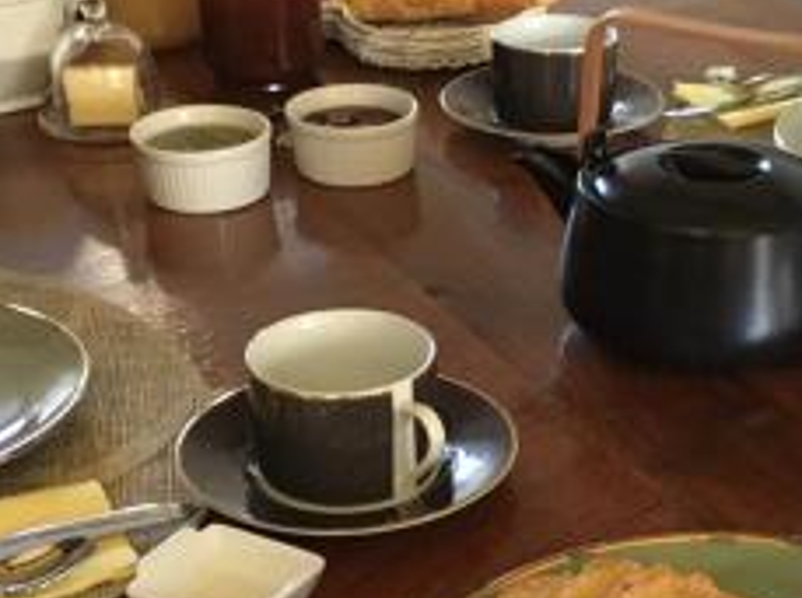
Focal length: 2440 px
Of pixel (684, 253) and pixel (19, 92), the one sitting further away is pixel (19, 92).
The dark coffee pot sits 1.16 m from the camera.
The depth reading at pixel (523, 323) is 1.26 m.
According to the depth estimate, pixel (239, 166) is 1.37 m from the camera.
